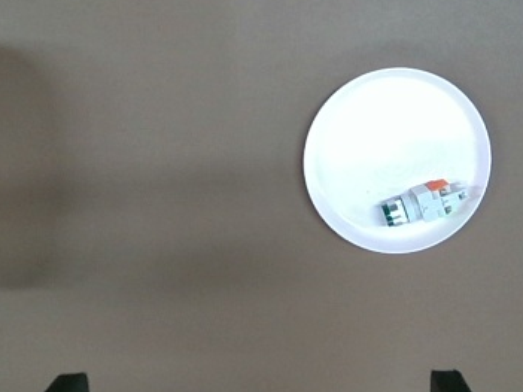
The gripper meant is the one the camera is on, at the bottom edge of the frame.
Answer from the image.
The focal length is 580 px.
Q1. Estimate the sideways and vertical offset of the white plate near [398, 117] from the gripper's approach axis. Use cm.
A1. Right 11.4 cm and up 6.5 cm.

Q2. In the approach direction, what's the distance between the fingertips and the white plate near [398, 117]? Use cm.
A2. 42.1 cm.

